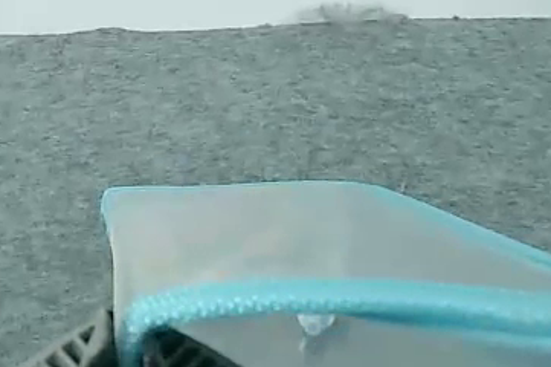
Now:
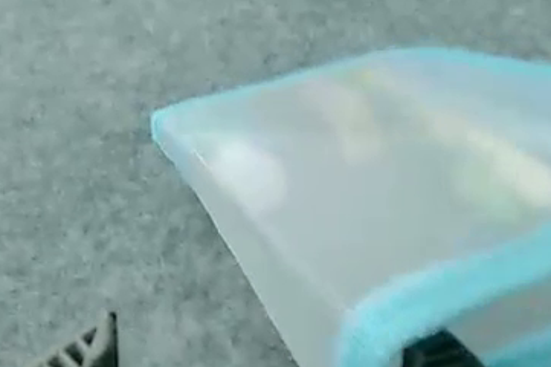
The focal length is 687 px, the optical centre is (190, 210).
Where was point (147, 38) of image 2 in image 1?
[204, 111]
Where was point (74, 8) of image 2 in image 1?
[139, 71]
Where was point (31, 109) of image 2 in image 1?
[85, 154]
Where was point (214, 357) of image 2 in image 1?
out of view
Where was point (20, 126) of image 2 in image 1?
[73, 167]
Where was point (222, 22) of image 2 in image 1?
[276, 110]
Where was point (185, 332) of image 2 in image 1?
out of view
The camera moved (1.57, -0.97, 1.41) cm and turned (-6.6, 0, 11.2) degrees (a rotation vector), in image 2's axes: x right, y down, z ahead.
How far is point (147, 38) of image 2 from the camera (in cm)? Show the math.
Same point in image 1: (204, 111)
Lens distortion: small
Corrected for the turn = (204, 111) rotated by (6.6, 0, -11.2) degrees = (177, 28)
Disparity in x = 177 - 147 = 30 px
Pixels from centre = 177 - 190 = -13 px
Depth = (focal length * move right - pixels from centre * move ahead) / disparity = (687 * 1.57 - (-13) * 1.41) / 30 = (1078.59 - (-18.33)) / 30 = 1096.92 / 30 = 36.6 cm
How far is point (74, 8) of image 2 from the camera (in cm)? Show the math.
Same point in image 1: (139, 71)
Lens distortion: small
Corrected for the turn = (139, 71) rotated by (6.6, 0, -11.2) degrees = (103, 0)
Disparity in x = 103 - 74 = 29 px
Pixels from centre = 103 - 190 = -87 px
Depth = (focal length * move right - pixels from centre * move ahead) / disparity = (687 * 1.57 - (-87) * 1.41) / 29 = (1078.59 - (-122.67)) / 29 = 1201.26 / 29 = 41.4 cm
